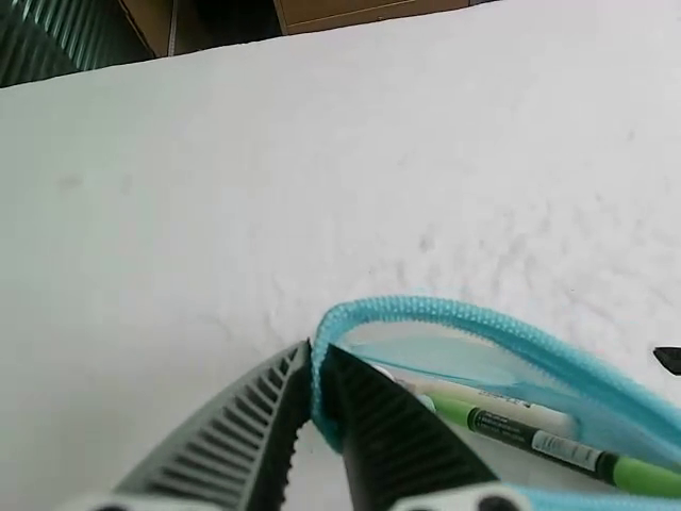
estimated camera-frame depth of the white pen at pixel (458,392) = 22.6 cm
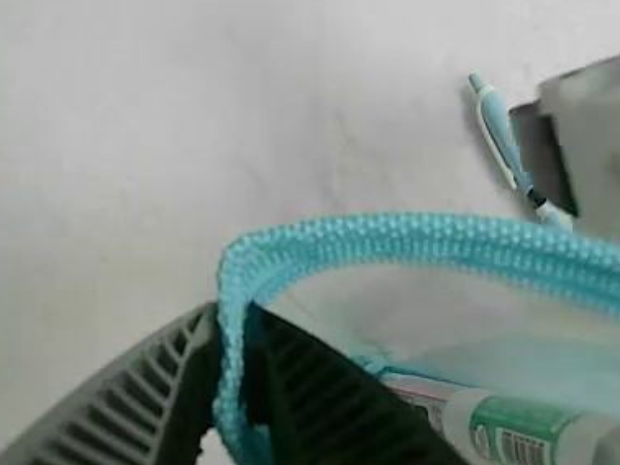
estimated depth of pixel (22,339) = 29.6 cm
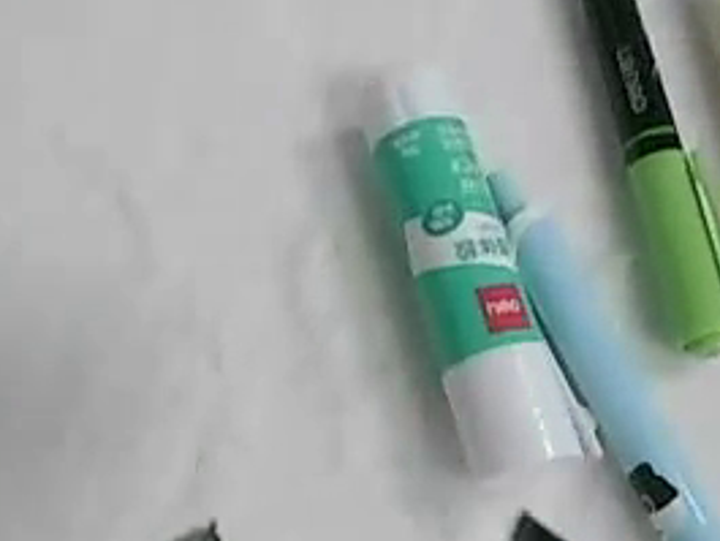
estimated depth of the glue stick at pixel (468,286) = 19.8 cm
